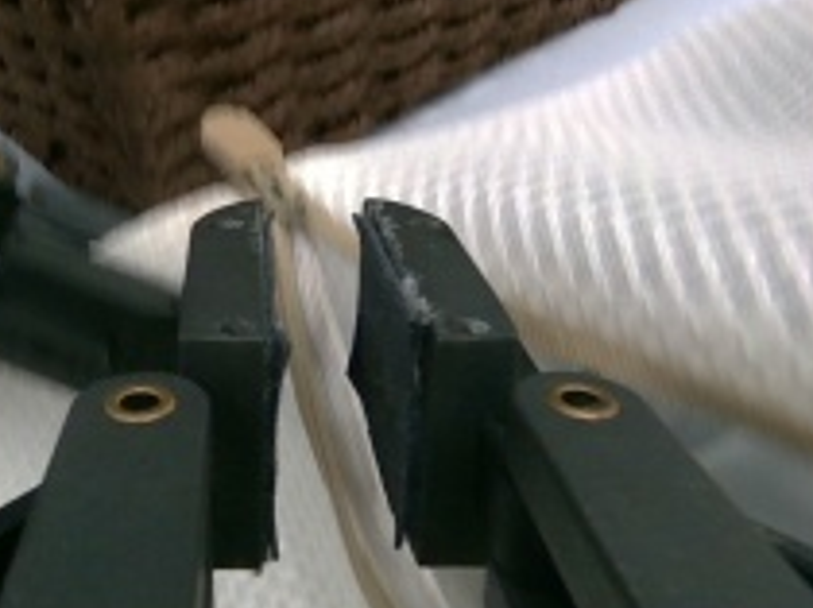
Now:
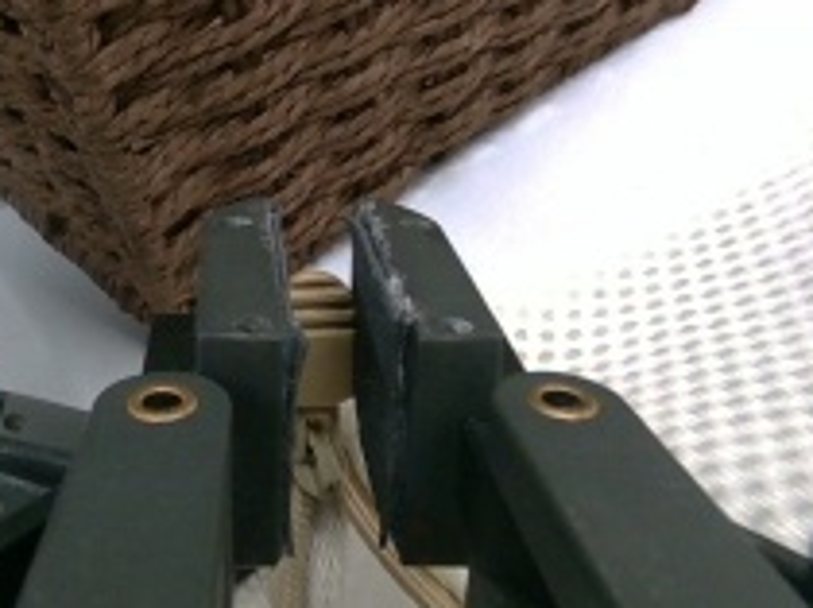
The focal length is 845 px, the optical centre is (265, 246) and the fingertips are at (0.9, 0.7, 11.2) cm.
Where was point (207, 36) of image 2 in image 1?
out of view
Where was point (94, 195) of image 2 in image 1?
[97, 109]
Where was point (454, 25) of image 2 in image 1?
out of view
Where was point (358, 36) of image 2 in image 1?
out of view
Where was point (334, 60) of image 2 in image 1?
[307, 6]
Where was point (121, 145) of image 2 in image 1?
[129, 47]
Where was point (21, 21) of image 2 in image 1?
out of view
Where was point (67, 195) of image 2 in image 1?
[71, 114]
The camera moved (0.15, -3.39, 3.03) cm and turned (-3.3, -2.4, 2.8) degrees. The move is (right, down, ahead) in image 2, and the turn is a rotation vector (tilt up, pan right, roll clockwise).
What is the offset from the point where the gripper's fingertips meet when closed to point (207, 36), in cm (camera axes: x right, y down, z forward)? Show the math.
Match in image 1: out of view, so can't triangulate
Depth: about 15.3 cm
Right of the camera = (x - centre x) * depth / focal length = (207 - 265) * 15.3 / 845 = -1.1 cm
Down from the camera = (y - centre y) * depth / focal length = (36 - 246) * 15.3 / 845 = -3.8 cm
Offset = (right, down, depth) - fingertips = (-1.1, -3.8, 15.3) - (0.9, 0.7, 11.2) = (-2.0, -4.5, 4.1) cm
Between the fingers? no
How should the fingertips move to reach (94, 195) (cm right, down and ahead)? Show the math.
Match in image 1: (97, 109)
Lens distortion: small
Without the rotation = (97, 109) rotated by (3.3, 2.4, -2.8) degrees = (124, 67)
Parallax in y = 67 - 195 = -128 px
Pixels from centre = 67 - 246 = -179 px
Depth = (focal length * move down - pixels from centre * move ahead) / parallax = (845 * (-3.39) - (-179) * 3.03) / (-128) = (-2864.55 - (-542.37)) / (-128) = -2322.18 / (-128) = 18.1 cm
Right of the camera = (x - centre x) * depth / focal length = (94 - 265) * 18.1 / 845 = -3.7 cm
Down from the camera = (y - centre y) * depth / focal length = (195 - 246) * 18.1 / 845 = -1.1 cm
Offset = (right, down, depth) - fingertips = (-3.7, -1.1, 18.1) - (0.9, 0.7, 11.2) = (-4.6, -1.8, 6.9) cm
Between the fingers? no
